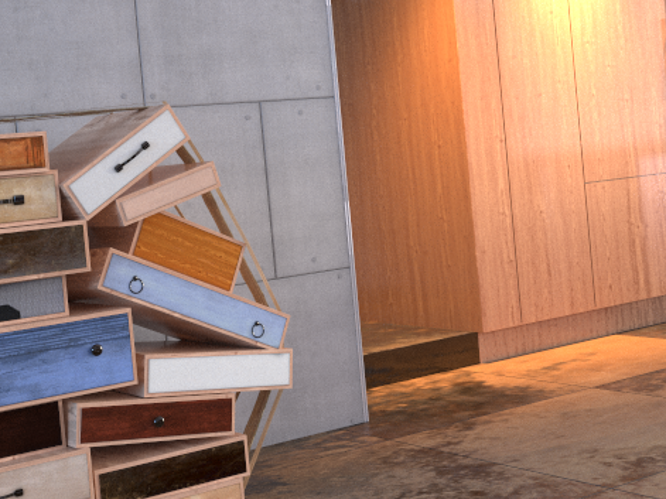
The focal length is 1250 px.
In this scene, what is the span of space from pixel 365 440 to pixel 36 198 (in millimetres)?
1842

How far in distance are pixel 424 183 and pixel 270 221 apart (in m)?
1.69

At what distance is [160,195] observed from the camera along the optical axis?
3738 mm

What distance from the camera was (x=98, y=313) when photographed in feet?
12.1

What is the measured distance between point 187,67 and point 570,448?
1.96 metres

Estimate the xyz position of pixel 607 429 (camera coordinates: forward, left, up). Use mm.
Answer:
(4680, -1008, -657)

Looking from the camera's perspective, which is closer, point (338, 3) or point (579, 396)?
point (579, 396)

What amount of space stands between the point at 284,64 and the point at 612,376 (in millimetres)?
2064

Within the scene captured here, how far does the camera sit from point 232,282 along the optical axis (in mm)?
4006

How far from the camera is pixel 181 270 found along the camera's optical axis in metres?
3.90

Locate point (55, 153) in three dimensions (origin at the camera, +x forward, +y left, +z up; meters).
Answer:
(4.00, 0.89, 0.31)

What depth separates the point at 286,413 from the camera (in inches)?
195

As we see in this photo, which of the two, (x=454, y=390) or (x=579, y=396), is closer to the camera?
(x=579, y=396)

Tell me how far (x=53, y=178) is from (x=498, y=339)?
327 centimetres

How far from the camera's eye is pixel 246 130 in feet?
15.8

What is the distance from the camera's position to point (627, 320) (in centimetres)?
687

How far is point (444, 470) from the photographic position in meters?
4.31

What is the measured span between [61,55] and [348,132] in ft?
8.93

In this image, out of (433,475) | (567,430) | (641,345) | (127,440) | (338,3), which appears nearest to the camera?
(127,440)

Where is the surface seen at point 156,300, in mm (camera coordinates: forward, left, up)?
(3788, 534, -152)

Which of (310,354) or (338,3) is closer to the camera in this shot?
(310,354)

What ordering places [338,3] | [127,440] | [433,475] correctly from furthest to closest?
[338,3] > [433,475] > [127,440]

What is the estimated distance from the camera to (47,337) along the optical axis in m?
3.58
